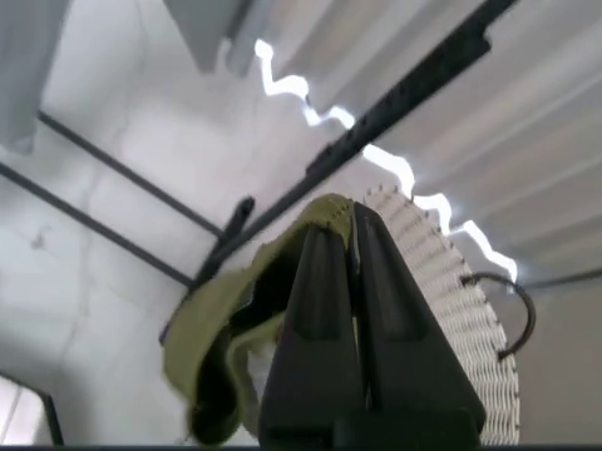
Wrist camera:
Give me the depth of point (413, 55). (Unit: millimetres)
The depth is 1072 millimetres.
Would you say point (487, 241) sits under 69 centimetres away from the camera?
nope
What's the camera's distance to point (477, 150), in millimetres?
Maybe 1188 millimetres.
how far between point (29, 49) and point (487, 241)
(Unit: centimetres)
Estimated: 141.9 centimetres.
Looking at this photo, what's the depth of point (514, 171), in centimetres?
Around 118.3 centimetres.
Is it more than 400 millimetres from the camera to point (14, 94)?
yep
